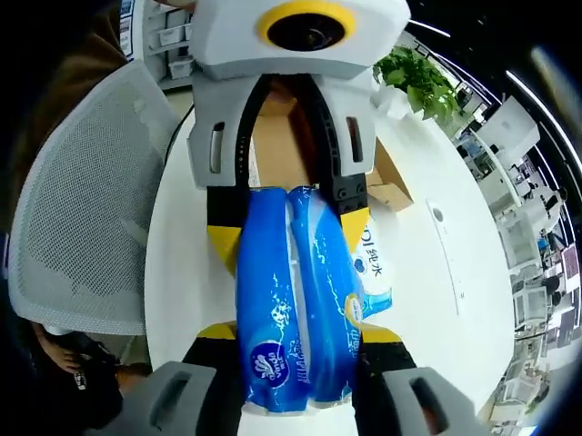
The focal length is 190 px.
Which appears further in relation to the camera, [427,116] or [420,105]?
[427,116]

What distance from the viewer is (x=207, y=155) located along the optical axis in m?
0.083

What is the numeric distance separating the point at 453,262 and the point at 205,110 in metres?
0.512

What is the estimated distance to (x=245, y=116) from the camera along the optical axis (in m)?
0.080

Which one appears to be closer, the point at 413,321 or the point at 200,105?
the point at 200,105

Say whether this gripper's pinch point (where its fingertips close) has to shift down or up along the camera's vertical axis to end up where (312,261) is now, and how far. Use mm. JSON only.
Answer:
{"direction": "up", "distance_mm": 43}

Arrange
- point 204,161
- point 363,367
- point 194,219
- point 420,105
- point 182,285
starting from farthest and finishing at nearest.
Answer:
1. point 420,105
2. point 194,219
3. point 182,285
4. point 204,161
5. point 363,367

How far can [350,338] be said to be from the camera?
7.4 centimetres

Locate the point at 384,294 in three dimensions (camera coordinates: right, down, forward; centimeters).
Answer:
(10.0, 7.2, 20.3)

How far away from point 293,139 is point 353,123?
301 mm

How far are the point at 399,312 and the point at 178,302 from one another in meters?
0.325

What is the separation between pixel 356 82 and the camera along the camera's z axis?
0.243 ft

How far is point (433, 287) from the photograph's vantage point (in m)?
0.301

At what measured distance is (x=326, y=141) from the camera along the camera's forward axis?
0.306 ft

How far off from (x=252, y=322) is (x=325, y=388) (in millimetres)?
44

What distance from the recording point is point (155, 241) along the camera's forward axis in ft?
0.710

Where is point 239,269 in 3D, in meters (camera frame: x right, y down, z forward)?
(-0.029, 0.017, 0.089)

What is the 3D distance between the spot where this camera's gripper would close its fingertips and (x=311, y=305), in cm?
5.5

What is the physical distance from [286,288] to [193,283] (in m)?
0.187

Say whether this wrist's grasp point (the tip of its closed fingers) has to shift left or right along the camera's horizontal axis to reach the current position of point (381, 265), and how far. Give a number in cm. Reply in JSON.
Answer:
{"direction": "right", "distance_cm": 8.6}

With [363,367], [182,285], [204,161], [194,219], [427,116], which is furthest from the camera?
[427,116]

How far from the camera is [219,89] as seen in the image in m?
0.067

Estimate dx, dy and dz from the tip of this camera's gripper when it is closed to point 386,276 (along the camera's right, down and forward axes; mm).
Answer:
(91, -5, 79)

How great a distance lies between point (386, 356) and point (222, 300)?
202 millimetres

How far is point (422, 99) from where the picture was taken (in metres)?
0.413

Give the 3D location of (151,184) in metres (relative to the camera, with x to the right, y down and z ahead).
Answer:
(-0.252, -0.084, 0.247)

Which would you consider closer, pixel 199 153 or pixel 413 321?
pixel 199 153
